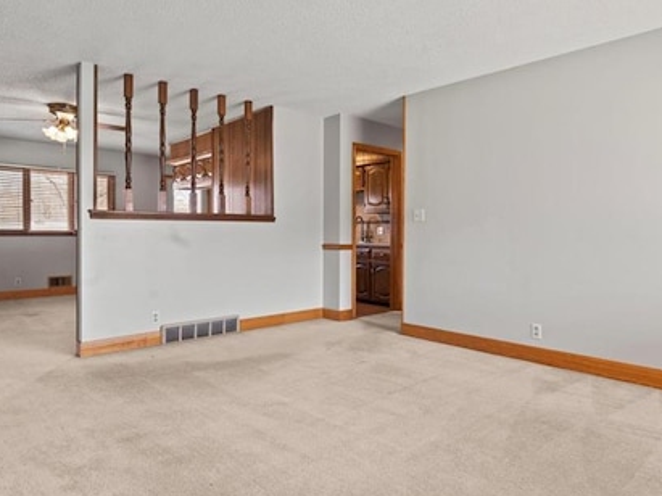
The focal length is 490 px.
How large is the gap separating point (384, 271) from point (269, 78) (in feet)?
10.9

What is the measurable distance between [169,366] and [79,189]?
170 centimetres

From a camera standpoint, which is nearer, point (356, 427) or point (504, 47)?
point (356, 427)

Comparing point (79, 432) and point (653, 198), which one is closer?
point (79, 432)

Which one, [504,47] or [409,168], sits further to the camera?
[409,168]

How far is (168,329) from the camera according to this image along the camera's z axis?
484 centimetres

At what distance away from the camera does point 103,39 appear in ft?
12.2

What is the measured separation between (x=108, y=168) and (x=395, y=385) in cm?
715

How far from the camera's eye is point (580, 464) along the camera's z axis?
225 cm

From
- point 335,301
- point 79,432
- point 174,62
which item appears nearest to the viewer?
point 79,432

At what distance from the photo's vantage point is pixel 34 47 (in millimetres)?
3915

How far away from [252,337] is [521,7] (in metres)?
3.76

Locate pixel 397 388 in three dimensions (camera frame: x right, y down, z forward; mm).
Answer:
(457, 962, 3366)

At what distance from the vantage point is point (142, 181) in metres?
9.05

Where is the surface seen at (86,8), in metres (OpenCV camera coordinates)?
(-1.57, -1.54, 3.21)

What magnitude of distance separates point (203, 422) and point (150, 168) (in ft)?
23.9

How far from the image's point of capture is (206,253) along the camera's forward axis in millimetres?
5213

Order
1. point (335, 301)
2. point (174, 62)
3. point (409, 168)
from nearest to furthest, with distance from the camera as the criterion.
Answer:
point (174, 62) < point (409, 168) < point (335, 301)

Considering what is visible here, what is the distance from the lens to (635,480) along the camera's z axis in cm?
209

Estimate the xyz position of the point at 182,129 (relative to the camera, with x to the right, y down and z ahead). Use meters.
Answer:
(-2.12, -1.71, 7.15)

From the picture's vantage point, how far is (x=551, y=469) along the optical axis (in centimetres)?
221

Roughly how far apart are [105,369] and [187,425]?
151cm

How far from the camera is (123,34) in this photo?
3.63 metres
